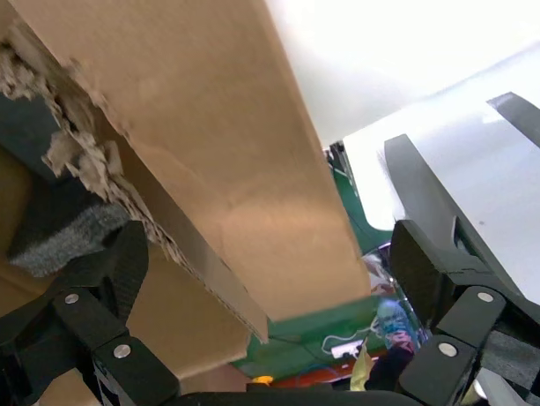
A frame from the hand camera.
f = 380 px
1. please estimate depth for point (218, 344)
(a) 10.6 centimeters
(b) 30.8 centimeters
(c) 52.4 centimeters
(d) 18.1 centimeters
b
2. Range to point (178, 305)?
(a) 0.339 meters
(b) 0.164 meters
a
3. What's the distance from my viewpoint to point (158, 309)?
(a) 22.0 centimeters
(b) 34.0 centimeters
b
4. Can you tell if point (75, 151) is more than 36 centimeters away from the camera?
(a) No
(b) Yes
a
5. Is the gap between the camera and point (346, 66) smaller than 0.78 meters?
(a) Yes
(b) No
a
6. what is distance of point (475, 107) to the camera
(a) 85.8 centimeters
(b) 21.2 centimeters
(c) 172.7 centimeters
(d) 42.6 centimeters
a
